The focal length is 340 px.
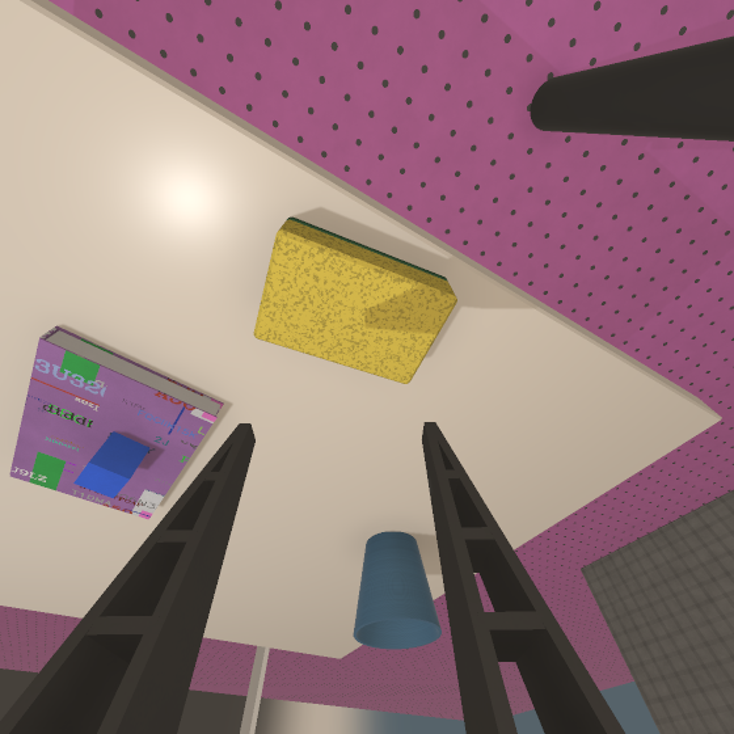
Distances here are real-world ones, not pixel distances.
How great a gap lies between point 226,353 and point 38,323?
0.121 meters

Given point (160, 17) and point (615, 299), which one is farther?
point (615, 299)

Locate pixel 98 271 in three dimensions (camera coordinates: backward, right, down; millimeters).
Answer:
(-208, -163, -58)

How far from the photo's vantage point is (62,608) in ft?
1.646

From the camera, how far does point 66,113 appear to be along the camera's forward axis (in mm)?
163

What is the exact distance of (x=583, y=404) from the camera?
27.5 cm

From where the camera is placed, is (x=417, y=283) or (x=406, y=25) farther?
(x=406, y=25)

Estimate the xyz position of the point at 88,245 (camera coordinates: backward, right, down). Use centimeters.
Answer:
(-19.9, -16.2, -7.1)

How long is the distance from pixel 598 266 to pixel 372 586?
0.965m

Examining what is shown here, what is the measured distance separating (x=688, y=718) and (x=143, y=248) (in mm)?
2332

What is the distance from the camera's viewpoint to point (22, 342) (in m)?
0.237

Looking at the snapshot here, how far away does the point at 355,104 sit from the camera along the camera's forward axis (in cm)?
70.4

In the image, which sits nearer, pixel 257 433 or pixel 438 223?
pixel 257 433

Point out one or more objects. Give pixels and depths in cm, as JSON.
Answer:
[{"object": "book", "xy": [100, 405], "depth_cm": 25.0}, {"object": "sponge", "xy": [350, 303], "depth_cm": 18.7}, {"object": "cup", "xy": [395, 595], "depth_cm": 32.4}, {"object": "block", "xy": [112, 465], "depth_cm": 25.0}]

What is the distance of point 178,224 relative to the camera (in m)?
0.193

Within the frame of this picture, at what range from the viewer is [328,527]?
1.244 feet

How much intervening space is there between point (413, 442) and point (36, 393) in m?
0.285

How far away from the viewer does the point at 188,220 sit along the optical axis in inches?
7.54
